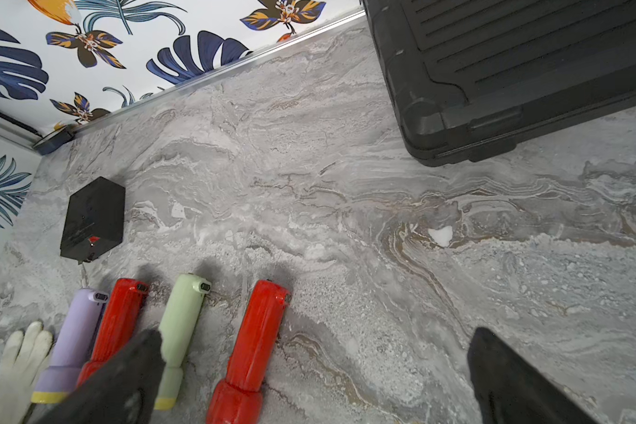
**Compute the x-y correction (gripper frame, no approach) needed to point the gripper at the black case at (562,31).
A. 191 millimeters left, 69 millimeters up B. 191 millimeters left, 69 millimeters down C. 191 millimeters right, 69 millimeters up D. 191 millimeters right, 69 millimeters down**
C

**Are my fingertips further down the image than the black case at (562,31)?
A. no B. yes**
B

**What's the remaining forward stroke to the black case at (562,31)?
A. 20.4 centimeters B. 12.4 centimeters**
A

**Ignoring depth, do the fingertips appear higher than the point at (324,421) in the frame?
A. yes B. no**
A

